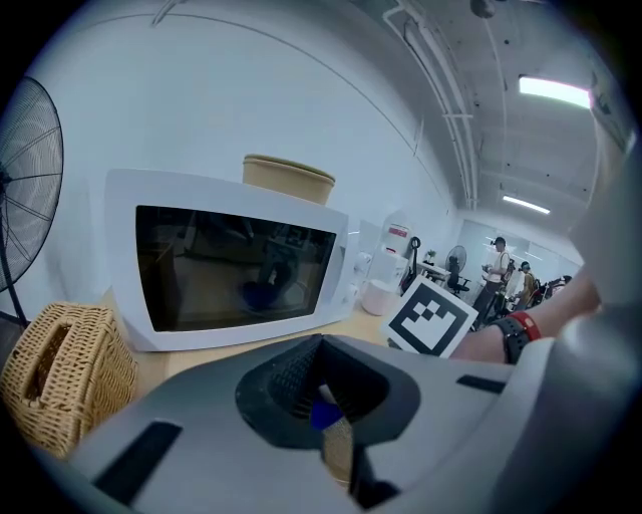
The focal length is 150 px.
range to the surface at <398, 166> (cm)	142
measured depth of the surface at <337, 246> (cm)	26
which nearer the surface at <312, 187> or the surface at <206, 194>	surface at <206, 194>
viewer distance to the surface at <347, 243> (cm)	26
the surface at <274, 316> depth value (cm)	25
distance camera to the surface at <344, 314> (cm)	36
